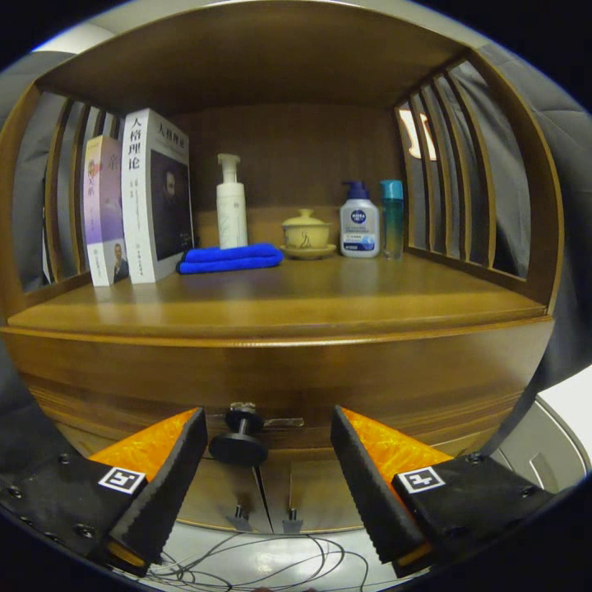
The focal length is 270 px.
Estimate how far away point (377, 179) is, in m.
0.421
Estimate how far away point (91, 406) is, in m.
0.181
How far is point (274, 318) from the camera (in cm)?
17.0
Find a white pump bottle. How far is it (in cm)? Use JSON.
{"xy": [229, 190], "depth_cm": 35.8}
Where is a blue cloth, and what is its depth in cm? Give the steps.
Pixel: (258, 256)
Edge pixels: (180, 262), (282, 254)
Size in pixels = √((282 − 180)² + (262 − 254)²) = 102 px
Actual size ≈ 13.1 cm
Distance from the camera = focal length × actual size ÷ size in pixels = 270 × 13.1 ÷ 102 = 34.7 cm
